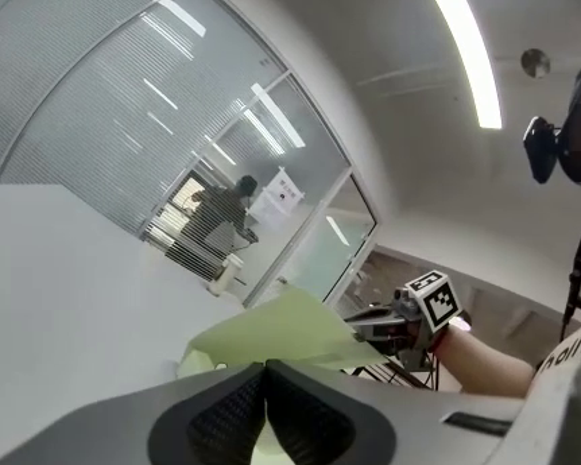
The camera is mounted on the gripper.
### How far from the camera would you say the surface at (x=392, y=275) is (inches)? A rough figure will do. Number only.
206

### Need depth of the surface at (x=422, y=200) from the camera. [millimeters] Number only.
2753

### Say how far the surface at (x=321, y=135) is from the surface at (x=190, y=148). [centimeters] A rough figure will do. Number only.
113

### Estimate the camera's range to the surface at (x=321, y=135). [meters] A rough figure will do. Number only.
1.80

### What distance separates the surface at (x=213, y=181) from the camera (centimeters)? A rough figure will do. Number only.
134

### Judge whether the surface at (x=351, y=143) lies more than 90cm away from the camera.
Yes

